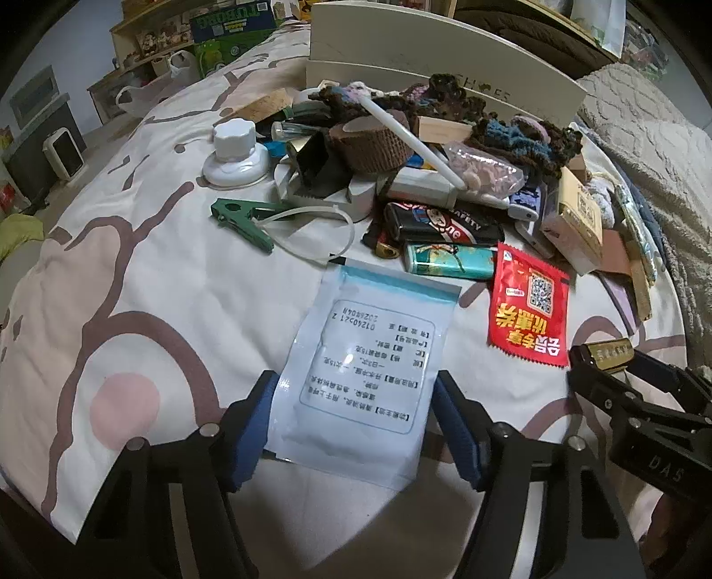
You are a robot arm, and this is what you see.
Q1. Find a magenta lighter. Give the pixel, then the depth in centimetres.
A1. Not found

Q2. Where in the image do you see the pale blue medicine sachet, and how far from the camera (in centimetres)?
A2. (360, 370), 11.1 centimeters

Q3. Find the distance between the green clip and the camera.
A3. 13.6 centimeters

